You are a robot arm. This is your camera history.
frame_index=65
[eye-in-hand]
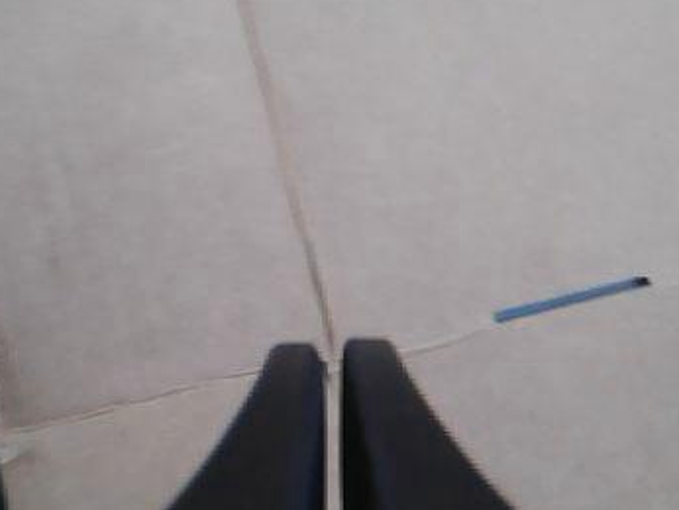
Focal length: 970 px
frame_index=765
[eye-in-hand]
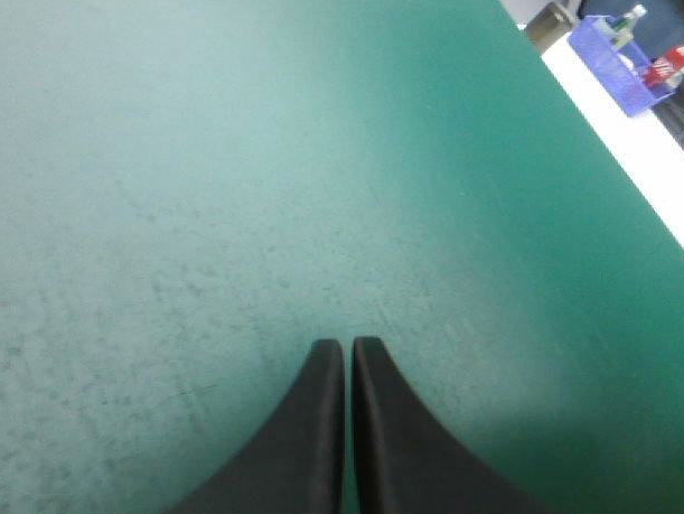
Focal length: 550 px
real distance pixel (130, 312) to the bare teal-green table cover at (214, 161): 12 centimeters.
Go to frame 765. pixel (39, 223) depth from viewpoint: 29 centimeters.
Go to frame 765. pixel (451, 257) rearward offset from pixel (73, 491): 20 centimeters.
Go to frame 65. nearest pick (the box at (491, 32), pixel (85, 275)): Pixel (85, 275).
